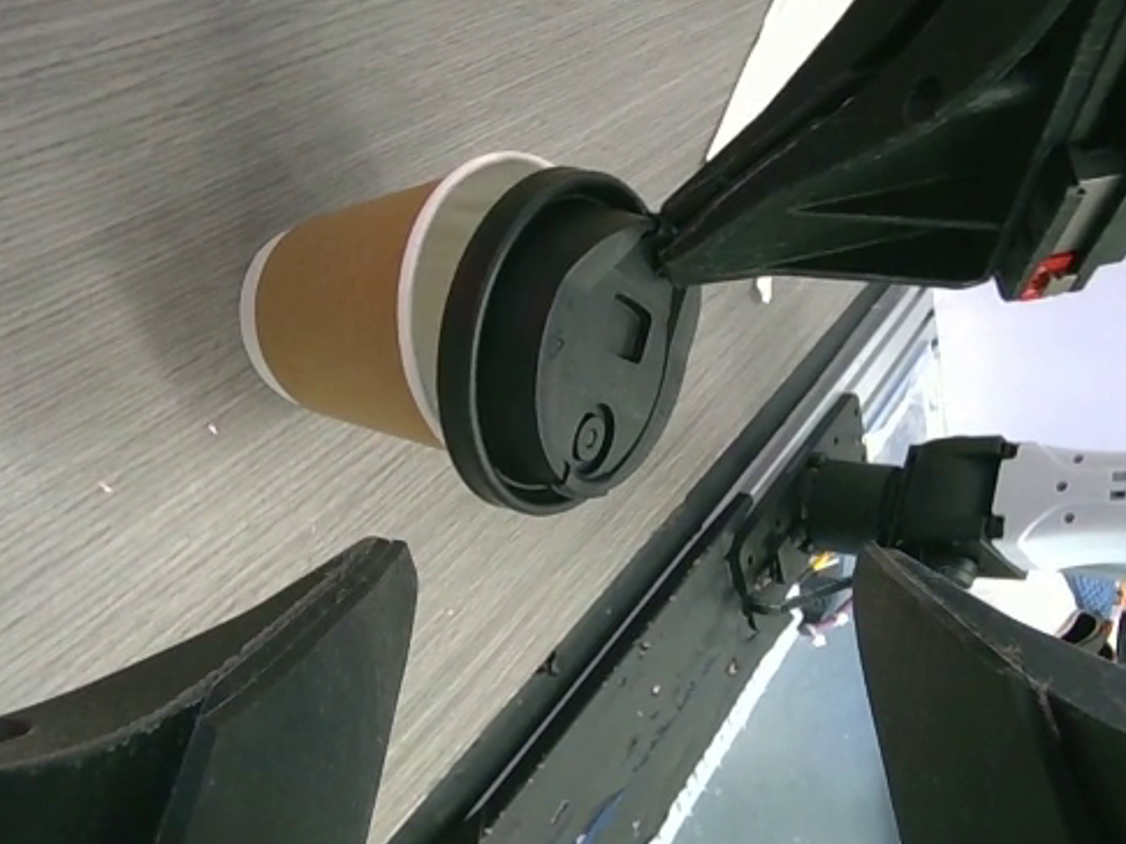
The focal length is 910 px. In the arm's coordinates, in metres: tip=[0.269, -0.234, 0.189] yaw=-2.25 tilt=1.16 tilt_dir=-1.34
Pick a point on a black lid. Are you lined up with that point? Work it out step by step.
Black lid: pixel (564, 346)
Spot straight below the gripper: (108, 484)
Gap right in the picture ≈ 0.039 m
Gap up in the picture ≈ 0.036 m
Picture right, in the arm's axes = (cos(yaw), sin(yaw)) = (cos(-2.25), sin(-2.25)) = (-0.628, -0.778)
Picture up, in the arm's axes = (-sin(yaw), cos(yaw)) = (0.778, -0.628)
Move = gap right × picture right + gap up × picture up = 0.039 × (-0.628, -0.778) + 0.036 × (0.778, -0.628) = (0.004, -0.053) m
New position = tip + move = (0.269, -0.234) + (0.004, -0.053) = (0.273, -0.287) m
Length of the move = √(0.004² + (-0.053)²) = 0.053 m
Lined up (within 0.02 m)? 0.053 ≥ 0.02, so no
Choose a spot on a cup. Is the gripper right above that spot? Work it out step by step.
Cup: pixel (348, 288)
Spot straight below the gripper: (108, 484)
Gap right in the picture ≈ 0.033 m
Gap up in the picture ≈ 0.053 m
Picture right, in the arm's axes = (cos(yaw), sin(yaw)) = (cos(-2.25), sin(-2.25)) = (-0.628, -0.778)
Picture up, in the arm's axes = (-sin(yaw), cos(yaw)) = (0.778, -0.628)
Move = gap right × picture right + gap up × picture up = 0.033 × (-0.628, -0.778) + 0.053 × (0.778, -0.628) = (0.021, -0.059) m
New position = tip + move = (0.269, -0.234) + (0.021, -0.059) = (0.290, -0.293) m
Length of the move = √(0.021² + (-0.059)²) = 0.063 m
Lined up (within 0.02 m)? 0.063 ≥ 0.02, so no
